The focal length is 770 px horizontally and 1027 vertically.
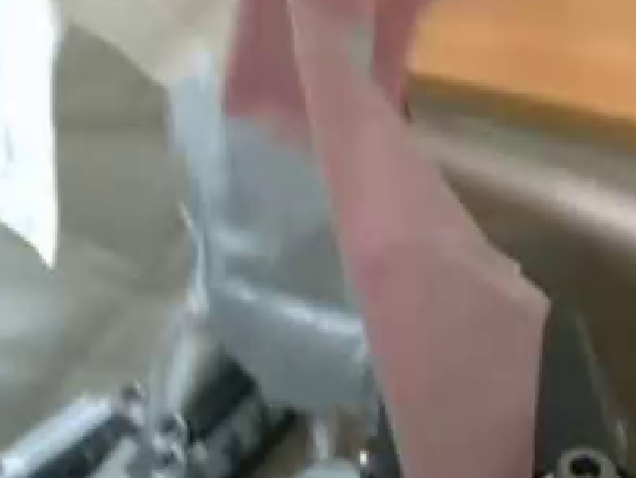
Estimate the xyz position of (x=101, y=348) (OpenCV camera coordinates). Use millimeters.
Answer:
(-133, 51, 502)

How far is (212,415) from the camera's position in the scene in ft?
0.69

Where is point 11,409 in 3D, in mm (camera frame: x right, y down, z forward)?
(-175, 74, 471)

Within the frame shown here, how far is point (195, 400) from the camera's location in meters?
0.21

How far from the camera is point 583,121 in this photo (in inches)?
16.04

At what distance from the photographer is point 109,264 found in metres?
0.49

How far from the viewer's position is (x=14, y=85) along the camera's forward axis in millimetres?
398

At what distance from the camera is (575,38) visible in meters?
0.46

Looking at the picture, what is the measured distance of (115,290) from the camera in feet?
1.63

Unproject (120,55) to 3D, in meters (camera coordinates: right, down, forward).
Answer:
(-0.106, -0.075, 0.432)

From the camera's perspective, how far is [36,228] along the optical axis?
41.0 centimetres

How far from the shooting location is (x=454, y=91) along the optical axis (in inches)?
19.34
